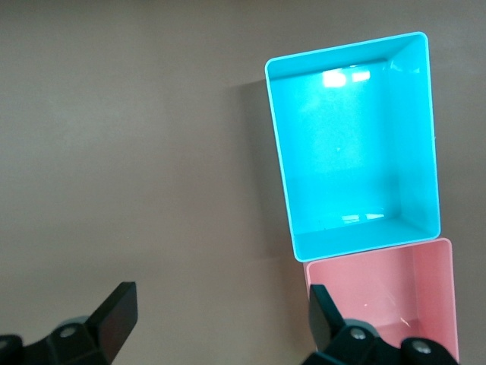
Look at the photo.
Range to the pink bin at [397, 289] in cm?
59.1 cm
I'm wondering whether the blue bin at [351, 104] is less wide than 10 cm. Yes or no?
no
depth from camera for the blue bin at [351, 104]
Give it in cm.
53.3 cm
